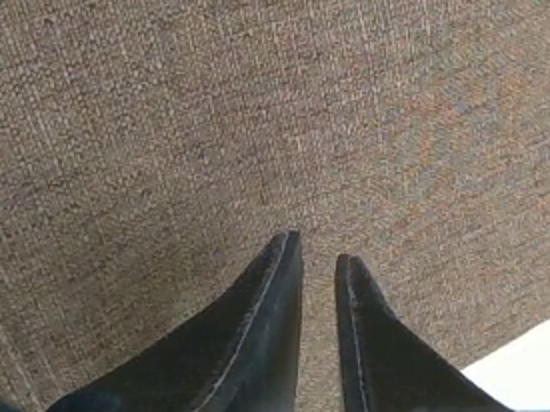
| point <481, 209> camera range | 19.8 centimetres. |
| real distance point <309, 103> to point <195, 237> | 3.7 centimetres. |
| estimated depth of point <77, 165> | 15.2 centimetres. |
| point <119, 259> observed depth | 16.4 centimetres. |
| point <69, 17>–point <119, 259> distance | 5.1 centimetres. |
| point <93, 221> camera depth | 15.8 centimetres. |
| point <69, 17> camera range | 13.9 centimetres. |
